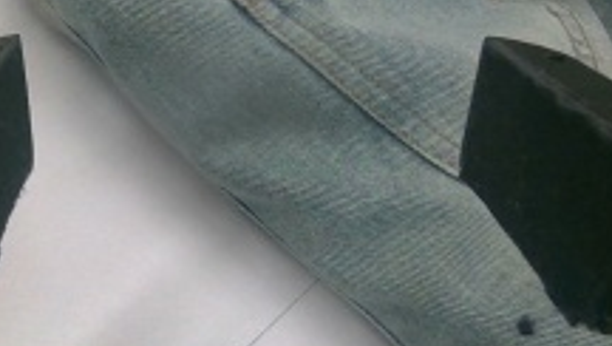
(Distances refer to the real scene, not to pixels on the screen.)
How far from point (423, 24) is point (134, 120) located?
0.100m

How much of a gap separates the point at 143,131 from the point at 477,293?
11.3cm

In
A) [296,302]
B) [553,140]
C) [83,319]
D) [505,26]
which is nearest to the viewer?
[553,140]

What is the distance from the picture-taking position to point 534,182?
0.099 metres

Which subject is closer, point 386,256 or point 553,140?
point 553,140

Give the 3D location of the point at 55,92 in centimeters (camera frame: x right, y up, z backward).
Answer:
(-8.6, 2.7, -19.9)

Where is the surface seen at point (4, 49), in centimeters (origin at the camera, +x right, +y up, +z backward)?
(-4.8, 2.0, -9.1)

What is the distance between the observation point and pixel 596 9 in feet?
0.829

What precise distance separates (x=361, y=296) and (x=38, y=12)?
0.485 ft

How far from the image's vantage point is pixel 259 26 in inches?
6.90

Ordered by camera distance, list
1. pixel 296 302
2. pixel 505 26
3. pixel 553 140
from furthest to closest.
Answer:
pixel 505 26 → pixel 296 302 → pixel 553 140

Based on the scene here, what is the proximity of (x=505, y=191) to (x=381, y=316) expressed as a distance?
0.092 meters

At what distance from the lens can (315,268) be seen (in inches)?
7.47

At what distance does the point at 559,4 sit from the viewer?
240 millimetres

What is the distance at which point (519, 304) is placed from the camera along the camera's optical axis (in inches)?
7.01

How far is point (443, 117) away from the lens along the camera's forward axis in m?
0.185

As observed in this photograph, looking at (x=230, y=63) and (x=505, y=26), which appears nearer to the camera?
(x=230, y=63)

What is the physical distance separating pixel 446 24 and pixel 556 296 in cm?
13.3

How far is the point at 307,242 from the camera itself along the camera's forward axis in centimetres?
18.4

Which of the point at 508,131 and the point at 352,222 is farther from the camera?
the point at 352,222

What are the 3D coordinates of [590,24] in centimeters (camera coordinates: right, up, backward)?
(10.2, 5.5, -23.8)

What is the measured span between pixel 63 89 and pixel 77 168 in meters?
0.031

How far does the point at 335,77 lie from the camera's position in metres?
0.177
